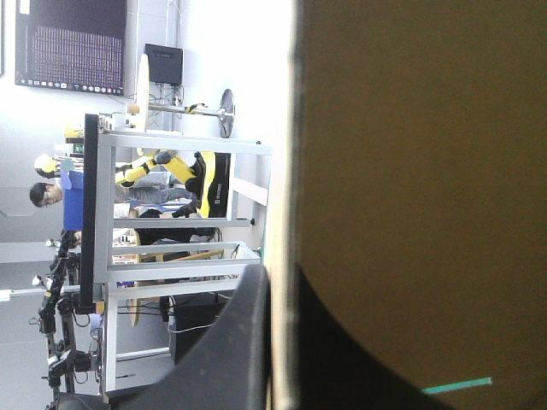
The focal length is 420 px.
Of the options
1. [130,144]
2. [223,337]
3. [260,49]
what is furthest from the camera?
[260,49]

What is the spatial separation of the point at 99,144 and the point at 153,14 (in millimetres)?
4359

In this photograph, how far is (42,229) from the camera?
5.204 metres

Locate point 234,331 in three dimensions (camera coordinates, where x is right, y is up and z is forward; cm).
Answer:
(-0.7, -2.9, 8.2)

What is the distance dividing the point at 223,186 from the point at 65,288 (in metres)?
1.717

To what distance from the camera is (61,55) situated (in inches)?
206.43

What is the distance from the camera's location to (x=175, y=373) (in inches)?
2.69

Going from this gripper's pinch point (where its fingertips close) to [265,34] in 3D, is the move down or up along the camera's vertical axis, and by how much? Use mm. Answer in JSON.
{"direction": "up", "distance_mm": 1171}

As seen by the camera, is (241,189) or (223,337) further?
(241,189)

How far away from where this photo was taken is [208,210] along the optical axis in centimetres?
367.1

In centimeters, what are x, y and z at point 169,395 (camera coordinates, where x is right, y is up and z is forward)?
(-1.4, -3.1, 6.2)

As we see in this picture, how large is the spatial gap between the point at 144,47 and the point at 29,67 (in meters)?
1.371

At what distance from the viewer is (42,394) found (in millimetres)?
3304

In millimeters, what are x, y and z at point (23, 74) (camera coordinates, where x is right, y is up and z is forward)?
(-2953, 1311, 5119)

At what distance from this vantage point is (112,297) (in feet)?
6.564

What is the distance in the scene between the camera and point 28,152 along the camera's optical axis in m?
5.164

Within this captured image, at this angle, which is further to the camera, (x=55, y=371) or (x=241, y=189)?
(x=241, y=189)

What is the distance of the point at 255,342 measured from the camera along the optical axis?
0.078 meters

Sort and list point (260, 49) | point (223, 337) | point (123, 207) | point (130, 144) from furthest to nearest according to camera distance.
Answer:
point (123, 207)
point (260, 49)
point (130, 144)
point (223, 337)

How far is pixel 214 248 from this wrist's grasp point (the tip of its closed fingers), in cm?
343.8

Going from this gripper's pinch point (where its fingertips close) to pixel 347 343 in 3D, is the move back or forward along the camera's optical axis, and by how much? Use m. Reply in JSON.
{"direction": "back", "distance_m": 0.043}

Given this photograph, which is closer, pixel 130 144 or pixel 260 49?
pixel 130 144

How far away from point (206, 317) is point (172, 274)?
0.735 meters

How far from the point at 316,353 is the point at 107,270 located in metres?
2.037

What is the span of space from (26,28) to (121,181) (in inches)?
109.50

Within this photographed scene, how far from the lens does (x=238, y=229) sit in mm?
3639

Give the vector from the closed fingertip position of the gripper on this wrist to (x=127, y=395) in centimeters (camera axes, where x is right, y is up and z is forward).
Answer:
(-62.0, -88.9, 173.8)
